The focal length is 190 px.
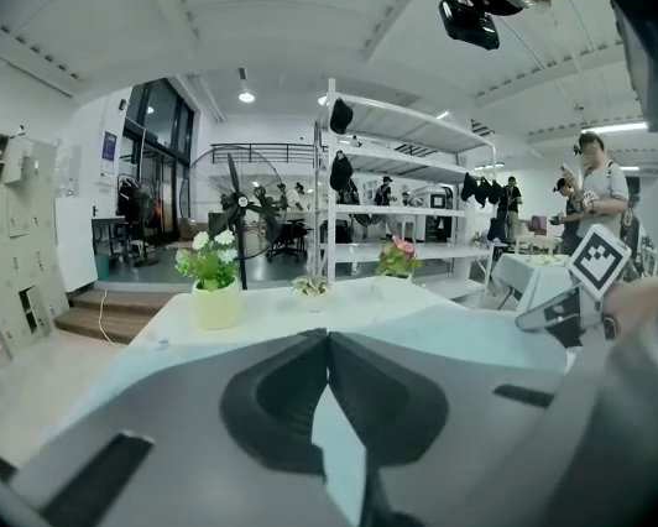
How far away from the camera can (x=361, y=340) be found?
3.82 inches

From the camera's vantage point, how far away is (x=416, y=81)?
159.1 centimetres

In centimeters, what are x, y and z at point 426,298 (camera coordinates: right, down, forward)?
(25.5, 9.7, 46.2)

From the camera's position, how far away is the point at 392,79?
1575 mm

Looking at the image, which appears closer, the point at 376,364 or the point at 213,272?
the point at 376,364

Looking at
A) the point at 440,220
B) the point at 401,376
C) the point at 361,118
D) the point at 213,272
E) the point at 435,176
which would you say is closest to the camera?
the point at 401,376

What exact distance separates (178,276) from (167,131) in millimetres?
4554

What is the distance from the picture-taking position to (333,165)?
1.12 metres

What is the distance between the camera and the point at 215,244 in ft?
1.06

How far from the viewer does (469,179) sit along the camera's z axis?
1.43 metres

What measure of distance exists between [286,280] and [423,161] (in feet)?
5.93

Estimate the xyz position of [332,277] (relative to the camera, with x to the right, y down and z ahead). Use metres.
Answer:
(0.023, 0.106, 1.380)

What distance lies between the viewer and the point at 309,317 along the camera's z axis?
391mm

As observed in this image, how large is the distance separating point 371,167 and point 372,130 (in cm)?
42.9

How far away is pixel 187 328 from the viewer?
30.8 cm

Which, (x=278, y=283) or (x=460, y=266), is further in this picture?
(x=460, y=266)

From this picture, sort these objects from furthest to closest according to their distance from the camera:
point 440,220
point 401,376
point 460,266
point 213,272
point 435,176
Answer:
1. point 440,220
2. point 460,266
3. point 435,176
4. point 213,272
5. point 401,376

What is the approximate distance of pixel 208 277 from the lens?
32.1 cm

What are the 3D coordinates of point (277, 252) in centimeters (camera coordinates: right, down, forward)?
(-78.7, -15.5, 280.0)

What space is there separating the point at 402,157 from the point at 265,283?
176.9 cm

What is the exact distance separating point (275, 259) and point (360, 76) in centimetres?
276.3

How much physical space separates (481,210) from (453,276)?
103.4 cm

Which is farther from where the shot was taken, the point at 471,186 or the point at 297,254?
the point at 297,254
